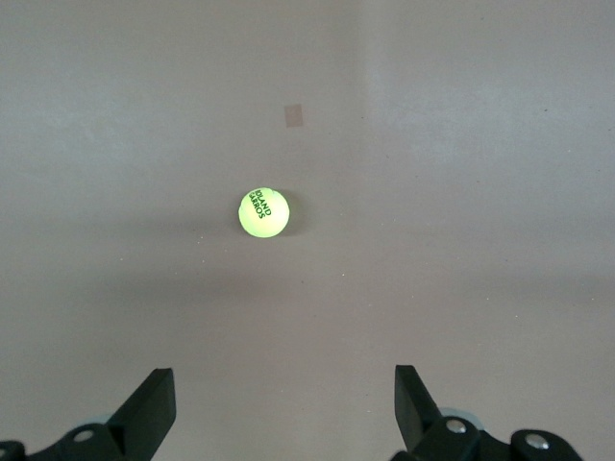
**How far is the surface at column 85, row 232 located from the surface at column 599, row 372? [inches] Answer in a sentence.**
The surface at column 85, row 232 and the surface at column 599, row 372 sit about 32.3 inches from each other.

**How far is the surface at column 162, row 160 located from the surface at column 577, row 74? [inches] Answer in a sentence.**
The surface at column 162, row 160 and the surface at column 577, row 74 sit about 22.9 inches from each other.

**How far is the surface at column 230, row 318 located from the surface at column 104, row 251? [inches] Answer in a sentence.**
The surface at column 230, row 318 and the surface at column 104, row 251 sit about 8.6 inches from each other.

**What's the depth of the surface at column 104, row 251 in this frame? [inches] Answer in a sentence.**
The camera sees the surface at column 104, row 251 at a depth of 22.3 inches.

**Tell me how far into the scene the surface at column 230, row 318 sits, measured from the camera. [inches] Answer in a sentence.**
The scene depth at the surface at column 230, row 318 is 22.9 inches.

